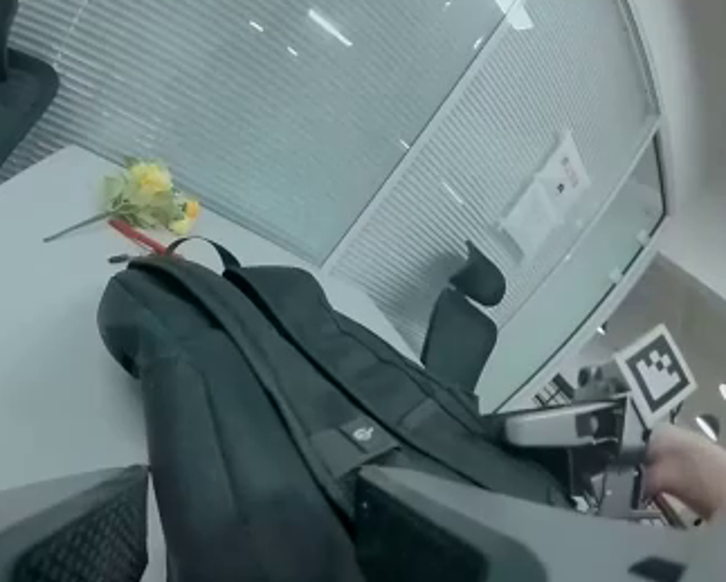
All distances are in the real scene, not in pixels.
The distance from the point at column 488, row 239 to the point at column 522, row 349 is 38.0 inches.
The range from the camera to the point at column 41, row 293 is 9.4 inches.
From the camera, the point at column 522, row 349 is more distant than the point at column 448, row 344 by 34.3 inches.
The vector from the point at column 41, row 293 to the point at column 491, row 342 has a length of 56.2 inches.
From the camera, the point at column 491, row 342 is more distant than the point at column 360, row 91 by 20.8 inches.
The offset in depth of the point at column 488, row 239 relative to the point at column 64, row 407 is 46.4 inches.
The distance from the point at column 448, row 344 to the point at column 360, row 91 is 32.0 inches.
